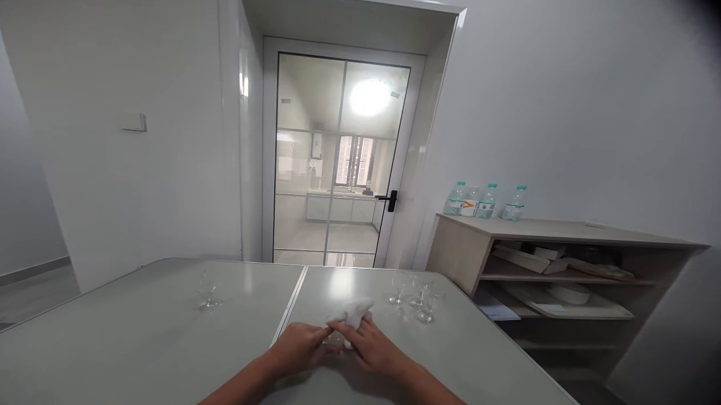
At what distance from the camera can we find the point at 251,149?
0.915 meters

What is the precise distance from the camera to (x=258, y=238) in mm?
1082

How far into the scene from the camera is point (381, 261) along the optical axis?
1.200m

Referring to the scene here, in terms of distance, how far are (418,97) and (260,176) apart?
99.5 centimetres

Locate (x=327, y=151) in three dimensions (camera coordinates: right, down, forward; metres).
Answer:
(-0.586, -1.185, 3.086)

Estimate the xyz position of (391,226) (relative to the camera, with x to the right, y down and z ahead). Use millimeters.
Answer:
(192, 205, 1142)

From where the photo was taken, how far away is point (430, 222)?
942 mm

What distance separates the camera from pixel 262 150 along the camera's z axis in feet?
3.089

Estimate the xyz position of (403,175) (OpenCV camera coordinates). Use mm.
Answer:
(244, -208, 1051)

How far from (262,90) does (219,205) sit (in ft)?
2.559

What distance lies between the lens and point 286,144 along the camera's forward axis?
286.0cm

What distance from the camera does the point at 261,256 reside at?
1.117m

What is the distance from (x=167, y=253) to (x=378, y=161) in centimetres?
328.6

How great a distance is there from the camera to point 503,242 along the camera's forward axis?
941 millimetres

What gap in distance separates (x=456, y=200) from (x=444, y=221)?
144mm

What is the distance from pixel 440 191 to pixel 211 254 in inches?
48.73

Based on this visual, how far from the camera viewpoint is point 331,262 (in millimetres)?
4036

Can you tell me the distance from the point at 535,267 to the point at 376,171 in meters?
3.062
